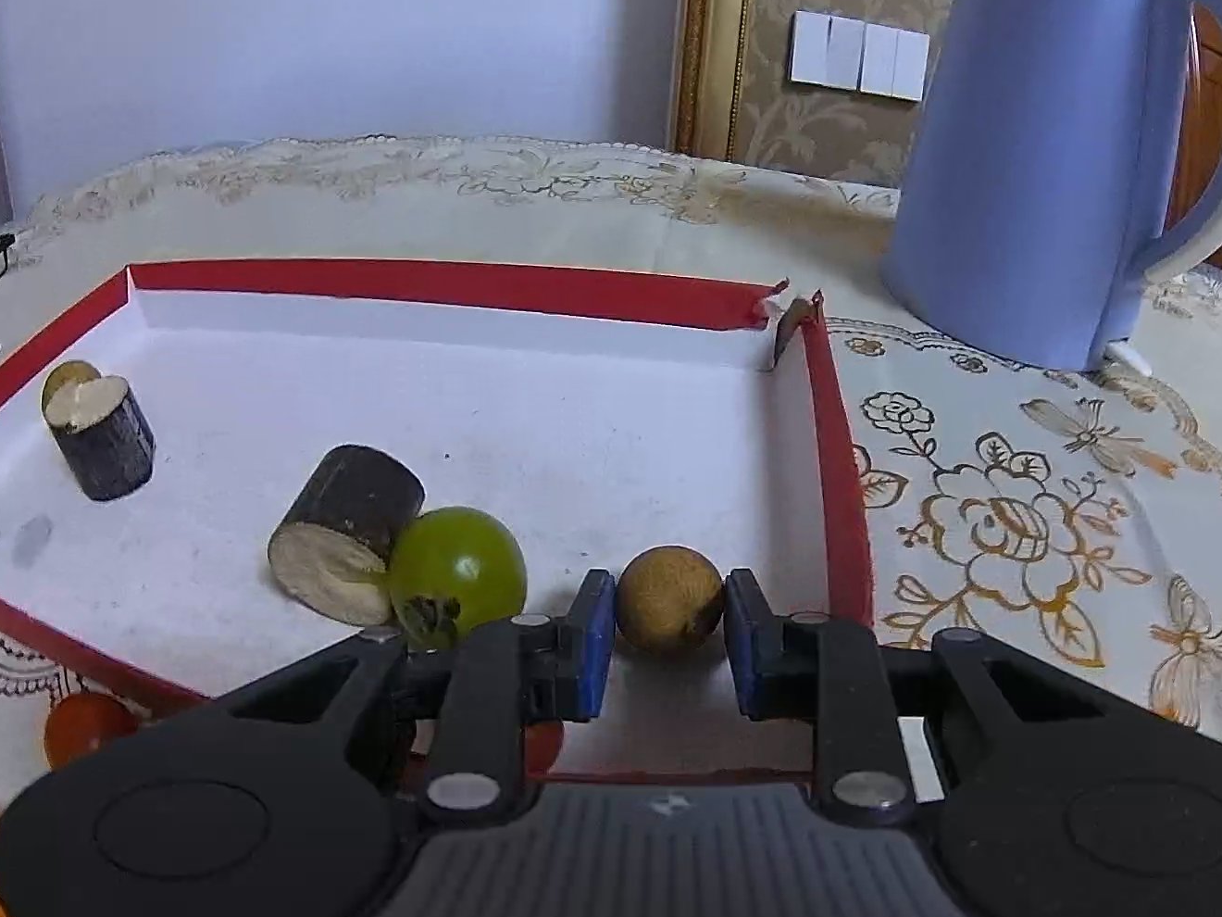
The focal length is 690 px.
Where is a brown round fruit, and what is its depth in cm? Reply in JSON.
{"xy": [669, 597], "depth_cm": 13.0}
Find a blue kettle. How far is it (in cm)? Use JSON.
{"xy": [1061, 130], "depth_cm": 24.8}
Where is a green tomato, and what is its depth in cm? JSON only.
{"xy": [459, 574], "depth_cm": 13.9}
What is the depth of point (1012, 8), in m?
0.24
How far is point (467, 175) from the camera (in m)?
0.47
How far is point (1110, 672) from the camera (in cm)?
15.7
